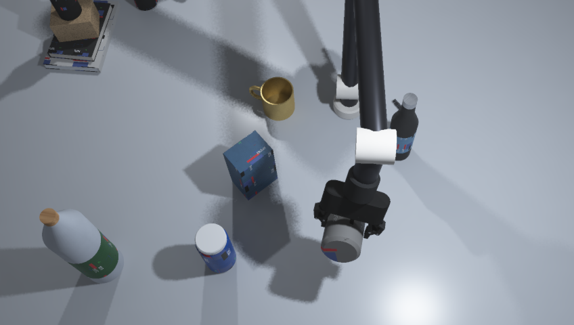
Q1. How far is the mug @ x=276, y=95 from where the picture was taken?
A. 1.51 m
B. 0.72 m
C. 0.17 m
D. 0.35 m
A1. A.

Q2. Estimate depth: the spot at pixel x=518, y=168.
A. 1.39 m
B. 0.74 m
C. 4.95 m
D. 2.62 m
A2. A.

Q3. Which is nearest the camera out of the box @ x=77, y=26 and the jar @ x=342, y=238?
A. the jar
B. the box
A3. A.

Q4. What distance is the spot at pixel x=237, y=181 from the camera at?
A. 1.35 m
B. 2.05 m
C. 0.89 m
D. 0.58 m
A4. A.

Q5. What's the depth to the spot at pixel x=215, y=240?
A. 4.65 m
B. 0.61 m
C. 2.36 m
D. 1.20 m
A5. D.

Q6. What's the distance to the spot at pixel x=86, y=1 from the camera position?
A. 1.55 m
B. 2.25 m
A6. A.

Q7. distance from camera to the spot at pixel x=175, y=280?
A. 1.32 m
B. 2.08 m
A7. A.

